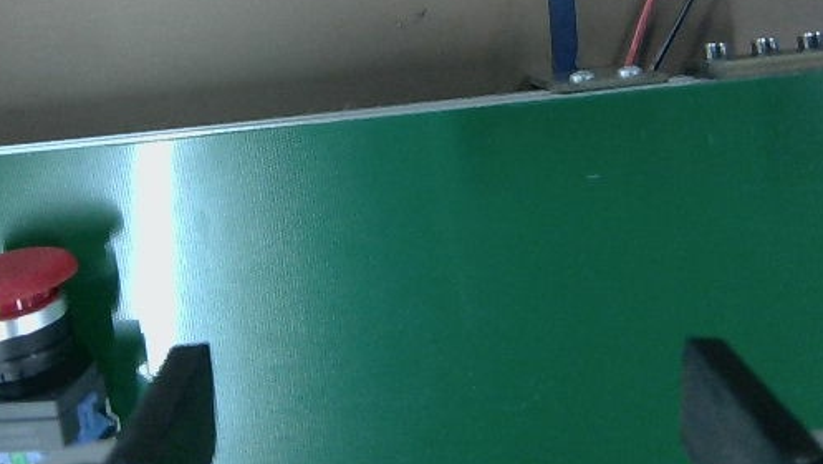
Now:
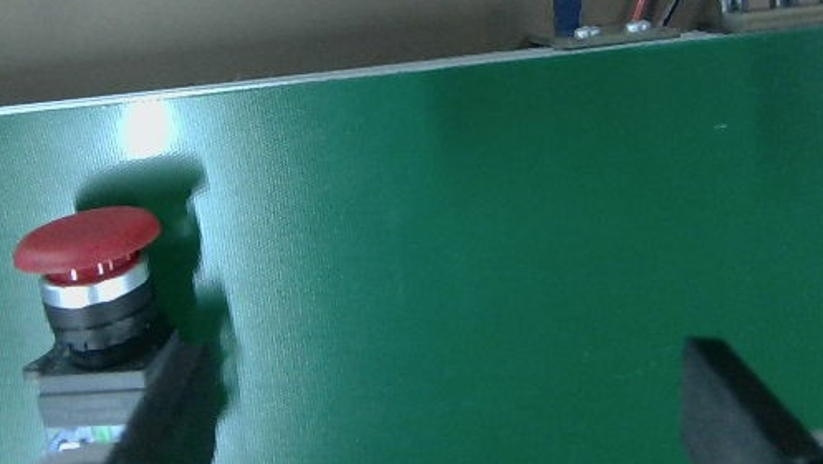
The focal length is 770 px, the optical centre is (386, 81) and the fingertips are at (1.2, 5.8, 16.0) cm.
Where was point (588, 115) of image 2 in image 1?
[584, 153]
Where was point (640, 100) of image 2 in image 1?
[631, 139]
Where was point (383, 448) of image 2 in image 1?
[375, 453]
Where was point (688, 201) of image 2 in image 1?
[681, 230]
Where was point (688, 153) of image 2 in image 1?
[679, 187]
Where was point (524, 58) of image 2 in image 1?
[523, 101]
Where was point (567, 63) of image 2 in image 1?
[563, 105]
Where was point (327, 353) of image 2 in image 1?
[324, 368]
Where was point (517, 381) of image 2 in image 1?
[517, 392]
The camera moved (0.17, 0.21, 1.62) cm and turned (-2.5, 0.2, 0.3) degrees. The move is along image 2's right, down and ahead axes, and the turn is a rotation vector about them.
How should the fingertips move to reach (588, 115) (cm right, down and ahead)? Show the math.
Match in image 1: (584, 153)
Lens distortion: small
With the camera's turn undone = (584, 153) rotated by (2.5, -0.2, -0.3) degrees = (581, 118)
Disparity in x = 581 - 588 = -7 px, too small to triangulate
Depth ≈ 22.1 cm
Right of the camera = (x - centre x) · depth / focal length = (588 - 386) · 22.1 / 770 = 5.8 cm
Down from the camera = (y - centre y) · depth / focal length = (115 - 81) · 22.1 / 770 = 1.0 cm
From the fingertips = (right, down, depth) - fingertips = (5.8, 1.0, 22.1) - (1.2, 5.8, 16.0) = (4.6, -4.8, 6.1) cm
Between the fingers? no
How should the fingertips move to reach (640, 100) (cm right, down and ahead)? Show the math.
Match in image 1: (631, 139)
Lens distortion: small
With the camera's turn undone = (631, 139) rotated by (2.5, -0.2, -0.3) degrees = (628, 104)
Disparity in x = 628 - 640 = -12 px
Pixels from centre = 628 - 386 = 242 px
Depth = (focal length · move right - pixels from centre · move ahead) / disparity = (770 · 0.17 - 242 · 1.62) / (-12) = (130.9 - 392.04) / (-12) = -261.14 / (-12) = 21.8 cm
Right of the camera = (x - centre x) · depth / focal length = (640 - 386) · 21.8 / 770 = 7.2 cm
Down from the camera = (y - centre y) · depth / focal length = (100 - 81) · 21.8 / 770 = 0.5 cm
From the fingertips = (right, down, depth) - fingertips = (7.2, 0.5, 21.8) - (1.2, 5.8, 16.0) = (6.0, -5.3, 5.8) cm
Between the fingers? no
